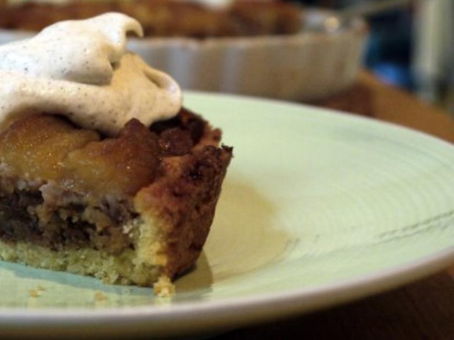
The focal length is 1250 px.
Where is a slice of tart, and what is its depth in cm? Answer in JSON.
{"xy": [42, 157], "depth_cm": 32.5}
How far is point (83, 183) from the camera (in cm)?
31.9
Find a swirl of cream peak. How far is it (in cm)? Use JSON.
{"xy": [34, 85], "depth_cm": 33.7}
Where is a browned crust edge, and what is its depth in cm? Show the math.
Pixel: (186, 200)
Opposite edges: (164, 274), (209, 127)
Size in the image = sqrt((209 - 164)^2 + (274 - 127)^2) = 154 px
Actual size: about 3.9 cm
Distance = focal length * actual size / size in the image = 1250 * 3.9 / 154 = 31.7 cm
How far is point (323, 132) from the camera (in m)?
0.406
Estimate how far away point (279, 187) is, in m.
0.376
